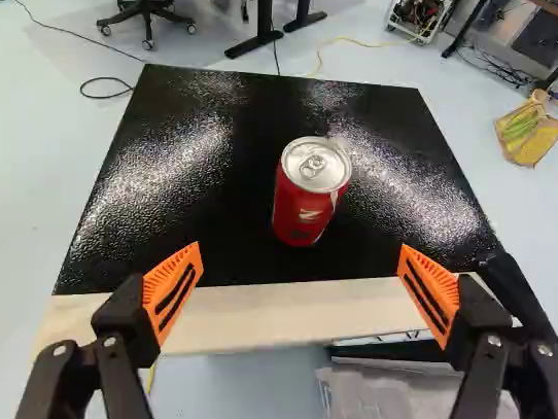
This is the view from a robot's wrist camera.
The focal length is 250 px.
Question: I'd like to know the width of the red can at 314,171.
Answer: about 5.1 centimeters

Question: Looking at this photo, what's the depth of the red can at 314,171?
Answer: about 18.5 centimeters

